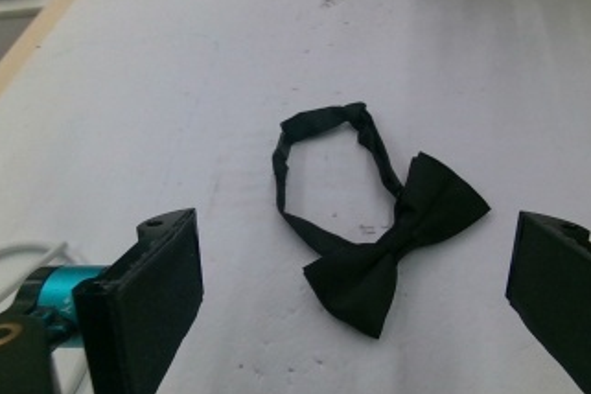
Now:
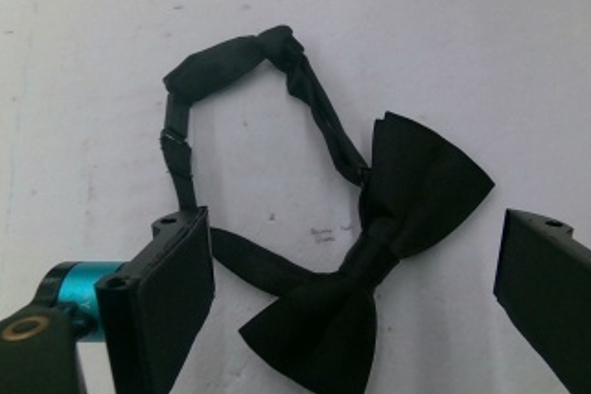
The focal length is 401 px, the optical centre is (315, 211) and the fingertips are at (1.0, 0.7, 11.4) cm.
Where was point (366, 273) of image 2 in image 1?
[393, 246]
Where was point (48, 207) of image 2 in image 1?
[187, 193]
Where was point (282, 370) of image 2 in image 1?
[327, 301]
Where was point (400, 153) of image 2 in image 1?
[425, 177]
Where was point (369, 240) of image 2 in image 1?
[398, 226]
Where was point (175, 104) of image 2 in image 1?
[284, 139]
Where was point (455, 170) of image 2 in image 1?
[462, 192]
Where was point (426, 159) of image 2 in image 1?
[442, 183]
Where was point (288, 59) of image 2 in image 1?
[361, 122]
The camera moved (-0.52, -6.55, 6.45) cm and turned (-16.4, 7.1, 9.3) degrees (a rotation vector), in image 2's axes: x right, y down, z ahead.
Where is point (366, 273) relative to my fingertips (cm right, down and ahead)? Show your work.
In image 1: (393, 246)
Lens distortion: small
With the camera's turn undone = (393, 246) rotated by (16.4, -7.1, -9.3) degrees = (339, 122)
Shift in y = 122 - 273 = -151 px
Pixels from centre = 122 - 211 = -89 px
Depth = (focal length * move down - pixels from centre * move ahead) / shift = (401 * (-6.55) - (-89) * 6.45) / (-151) = (-2626.55 - (-574.05)) / (-151) = -2052.5 / (-151) = 13.6 cm
Right of the camera = (x - centre x) * depth / focal length = (366 - 315) * 13.6 / 401 = 1.7 cm
Down from the camera = (y - centre y) * depth / focal length = (273 - 211) * 13.6 / 401 = 2.1 cm
Offset = (right, down, depth) - fingertips = (1.7, 2.1, 13.6) - (1.0, 0.7, 11.4) = (0.7, 1.4, 2.2) cm
Between the fingers? no
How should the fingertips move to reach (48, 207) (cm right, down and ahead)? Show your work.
In image 1: (187, 193)
Lens distortion: small
With the camera's turn undone = (187, 193) rotated by (16.4, -7.1, -9.3) degrees = (110, 98)
Shift in y = 98 - 207 = -109 px
Pixels from centre = 98 - 211 = -113 px
Depth = (focal length * move down - pixels from centre * move ahead) / shift = (401 * (-6.55) - (-113) * 6.45) / (-109) = (-2626.55 - (-728.85)) / (-109) = -1897.7 / (-109) = 17.4 cm
Right of the camera = (x - centre x) * depth / focal length = (48 - 315) * 17.4 / 401 = -11.6 cm
Down from the camera = (y - centre y) * depth / focal length = (207 - 211) * 17.4 / 401 = -0.2 cm
Offset = (right, down, depth) - fingertips = (-11.6, -0.2, 17.4) - (1.0, 0.7, 11.4) = (-12.6, -0.9, 6.0) cm
Between the fingers? no
